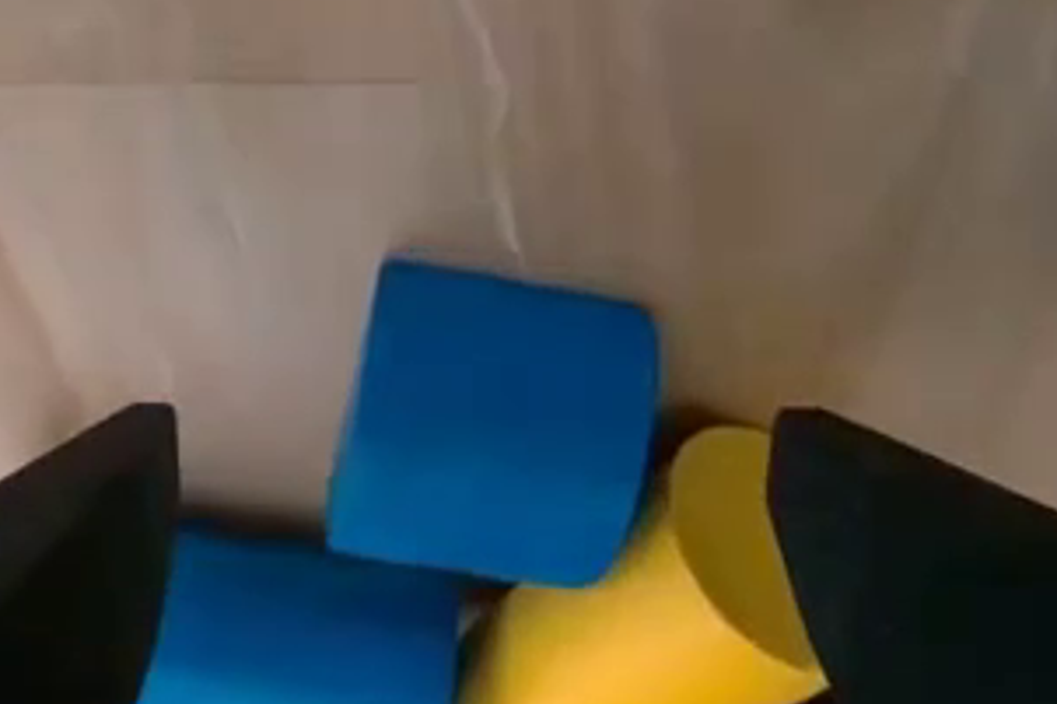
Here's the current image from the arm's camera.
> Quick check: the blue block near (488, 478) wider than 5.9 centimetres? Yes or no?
no
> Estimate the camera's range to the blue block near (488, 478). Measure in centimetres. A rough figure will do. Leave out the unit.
12
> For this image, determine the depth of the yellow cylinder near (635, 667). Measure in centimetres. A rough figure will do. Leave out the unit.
13
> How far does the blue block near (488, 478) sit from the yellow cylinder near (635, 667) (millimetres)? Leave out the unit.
32
